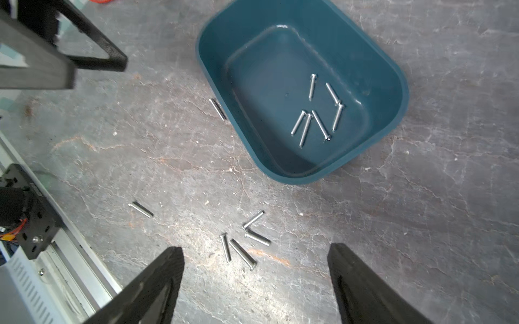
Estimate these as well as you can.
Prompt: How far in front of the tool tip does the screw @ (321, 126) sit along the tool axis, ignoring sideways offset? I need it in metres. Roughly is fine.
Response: 0.17 m

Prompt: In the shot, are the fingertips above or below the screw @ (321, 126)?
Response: below

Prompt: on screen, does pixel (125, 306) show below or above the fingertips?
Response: below

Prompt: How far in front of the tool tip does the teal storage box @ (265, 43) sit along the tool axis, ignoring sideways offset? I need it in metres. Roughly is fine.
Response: 0.28 m

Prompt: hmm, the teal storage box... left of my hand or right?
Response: right

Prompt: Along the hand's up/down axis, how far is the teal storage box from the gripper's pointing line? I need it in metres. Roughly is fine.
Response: 0.11 m up

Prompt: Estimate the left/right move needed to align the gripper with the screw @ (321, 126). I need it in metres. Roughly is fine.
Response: 0.09 m to the right

